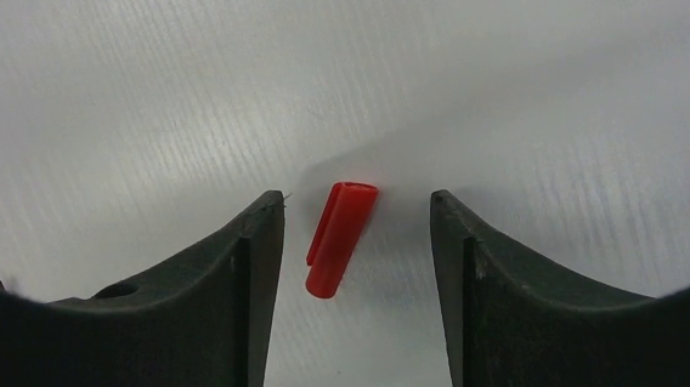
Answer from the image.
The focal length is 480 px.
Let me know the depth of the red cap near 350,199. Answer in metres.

0.151

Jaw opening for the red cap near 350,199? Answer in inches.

0.5

